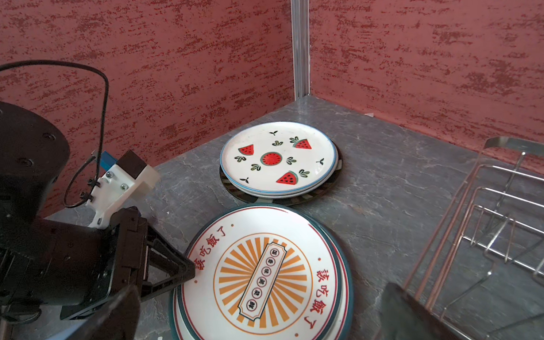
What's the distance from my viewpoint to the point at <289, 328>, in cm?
Close to 24.9 centimetres.

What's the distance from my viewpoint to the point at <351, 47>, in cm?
Close to 59.7 centimetres.

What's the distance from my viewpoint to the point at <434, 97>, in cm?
Close to 50.6 centimetres.

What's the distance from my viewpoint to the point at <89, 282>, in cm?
Close to 18.6 centimetres.

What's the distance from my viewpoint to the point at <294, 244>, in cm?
Close to 32.2 centimetres.

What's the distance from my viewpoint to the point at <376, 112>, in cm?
Close to 62.1 centimetres.

